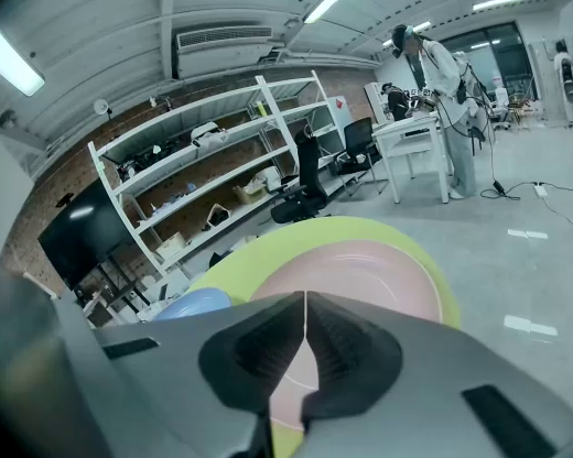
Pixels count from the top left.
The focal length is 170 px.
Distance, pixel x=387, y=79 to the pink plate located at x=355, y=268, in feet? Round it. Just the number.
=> 21
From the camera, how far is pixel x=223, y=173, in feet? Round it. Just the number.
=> 7
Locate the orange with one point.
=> orange not found
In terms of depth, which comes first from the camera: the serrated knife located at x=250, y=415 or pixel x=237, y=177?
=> not found
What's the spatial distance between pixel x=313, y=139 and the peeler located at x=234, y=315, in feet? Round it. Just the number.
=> not in frame
